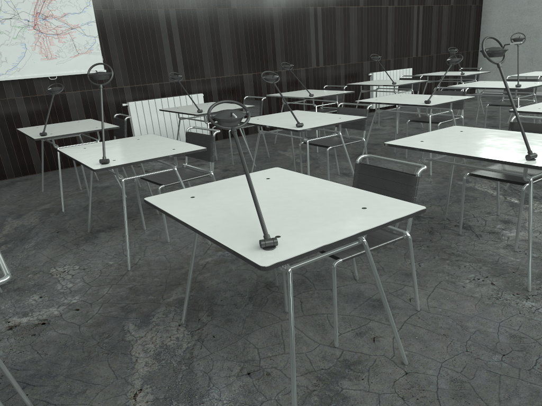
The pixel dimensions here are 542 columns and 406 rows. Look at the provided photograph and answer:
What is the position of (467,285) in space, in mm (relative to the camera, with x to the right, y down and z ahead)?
(1006, 424, 2402)

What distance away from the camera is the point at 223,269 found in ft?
9.07

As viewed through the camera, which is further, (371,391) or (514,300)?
(514,300)

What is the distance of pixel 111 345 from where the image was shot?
2.12 m

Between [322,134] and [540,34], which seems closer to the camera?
[322,134]

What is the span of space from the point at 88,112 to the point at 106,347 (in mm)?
4240

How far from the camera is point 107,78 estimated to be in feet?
8.94

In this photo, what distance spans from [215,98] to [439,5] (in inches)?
202

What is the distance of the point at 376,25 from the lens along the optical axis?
8.12 meters

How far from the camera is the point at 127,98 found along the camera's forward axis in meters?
5.92

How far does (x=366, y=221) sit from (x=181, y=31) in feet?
17.6

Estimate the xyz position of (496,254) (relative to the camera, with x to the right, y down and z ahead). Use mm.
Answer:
(1307, 296, 2718)

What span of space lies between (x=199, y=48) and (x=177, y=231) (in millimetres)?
3721

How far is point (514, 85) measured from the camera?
201 inches

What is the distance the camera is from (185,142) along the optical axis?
10.3ft

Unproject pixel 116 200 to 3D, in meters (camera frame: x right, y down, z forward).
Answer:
(-1.40, -0.02, 4.26)

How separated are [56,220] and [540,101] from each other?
821 cm

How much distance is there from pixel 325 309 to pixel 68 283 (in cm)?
151

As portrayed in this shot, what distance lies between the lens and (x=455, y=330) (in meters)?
2.05

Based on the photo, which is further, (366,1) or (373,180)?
(366,1)

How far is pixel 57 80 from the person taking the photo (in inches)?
213

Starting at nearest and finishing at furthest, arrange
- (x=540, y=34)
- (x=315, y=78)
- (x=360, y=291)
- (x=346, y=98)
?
(x=360, y=291), (x=315, y=78), (x=346, y=98), (x=540, y=34)

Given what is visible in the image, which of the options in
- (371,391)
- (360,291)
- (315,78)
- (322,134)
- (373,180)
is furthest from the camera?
(315,78)
